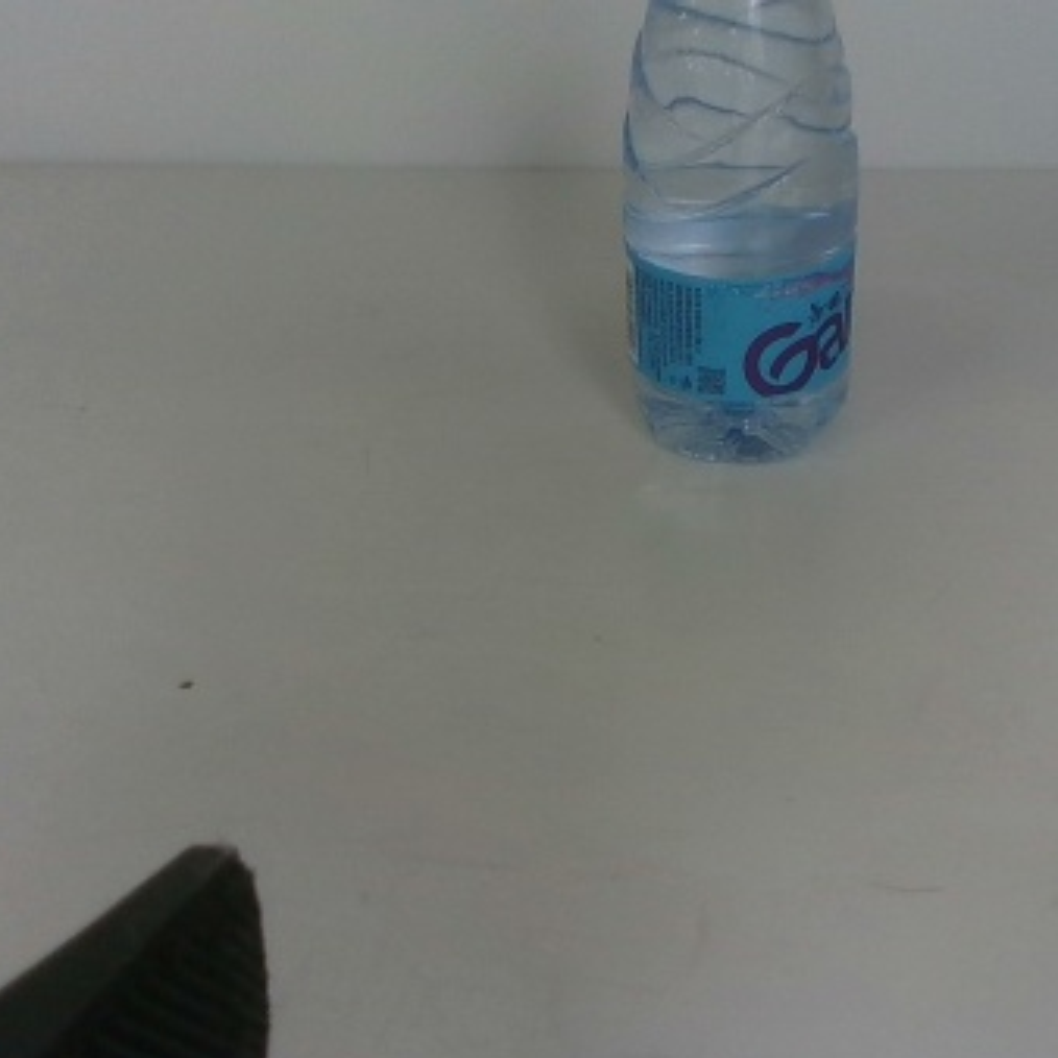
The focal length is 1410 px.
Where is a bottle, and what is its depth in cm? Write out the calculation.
Location: (740, 123)
Edges: (627, 231), (852, 231)
Size in pixels = 852 - 627 = 225 px
True size ~ 6.4 cm
Distance = focal length * true size / size in pixels = 1410 * 6.4 / 225 = 40.1 cm
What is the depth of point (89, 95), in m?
0.64
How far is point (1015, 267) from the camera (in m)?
0.52
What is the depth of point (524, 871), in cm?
30.1
